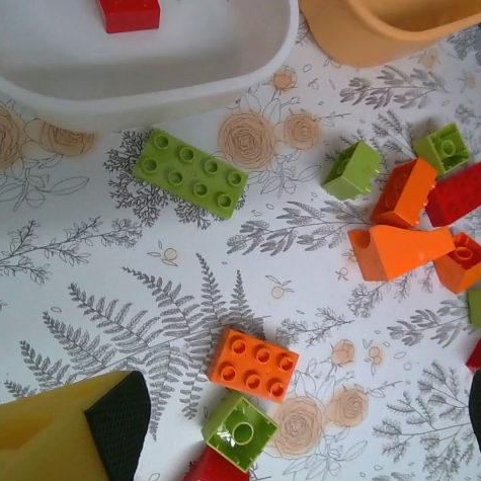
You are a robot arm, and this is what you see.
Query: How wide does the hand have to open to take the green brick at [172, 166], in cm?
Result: 3.1 centimeters
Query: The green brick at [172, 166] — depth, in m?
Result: 0.239 meters
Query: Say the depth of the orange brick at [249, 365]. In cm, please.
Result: 23.5 centimeters
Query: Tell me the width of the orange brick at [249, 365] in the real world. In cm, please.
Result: 3.1 centimeters
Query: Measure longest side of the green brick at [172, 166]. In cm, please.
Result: 6.3 centimeters
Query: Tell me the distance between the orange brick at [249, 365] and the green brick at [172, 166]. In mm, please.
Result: 128 millimeters
